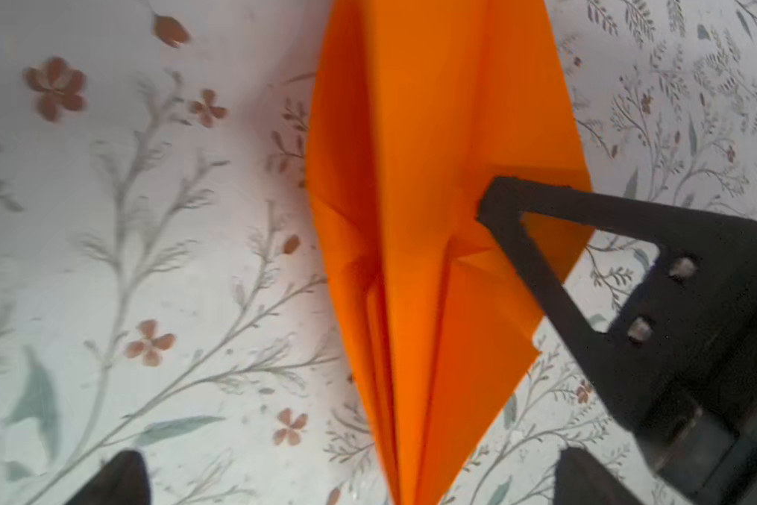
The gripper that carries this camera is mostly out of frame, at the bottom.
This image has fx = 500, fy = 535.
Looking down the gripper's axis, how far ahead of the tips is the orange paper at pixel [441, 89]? 11.5 centimeters.
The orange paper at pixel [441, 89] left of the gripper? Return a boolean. False
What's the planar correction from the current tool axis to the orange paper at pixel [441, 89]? 3.2 centimeters to the right / 3.8 centimeters up.
